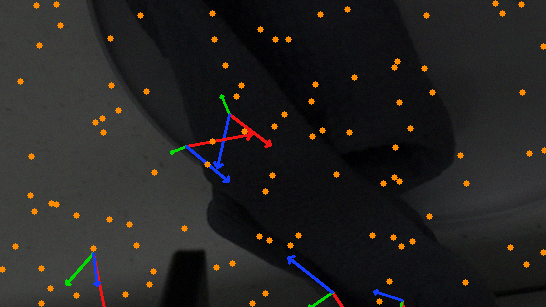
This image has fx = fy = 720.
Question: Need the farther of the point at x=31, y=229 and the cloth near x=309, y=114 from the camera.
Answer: point at x=31, y=229

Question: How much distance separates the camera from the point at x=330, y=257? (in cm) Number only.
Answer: 31.4

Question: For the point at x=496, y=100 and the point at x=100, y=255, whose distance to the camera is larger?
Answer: point at x=100, y=255

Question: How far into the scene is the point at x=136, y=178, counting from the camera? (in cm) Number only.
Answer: 40.4

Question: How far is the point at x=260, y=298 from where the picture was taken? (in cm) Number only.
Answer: 48.1

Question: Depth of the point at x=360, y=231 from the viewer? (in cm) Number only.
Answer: 29.9

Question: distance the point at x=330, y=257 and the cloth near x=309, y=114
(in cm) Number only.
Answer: 7.3

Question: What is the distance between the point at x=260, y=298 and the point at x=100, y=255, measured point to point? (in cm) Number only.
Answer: 11.0

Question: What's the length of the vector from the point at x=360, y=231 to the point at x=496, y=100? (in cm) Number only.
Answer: 9.3

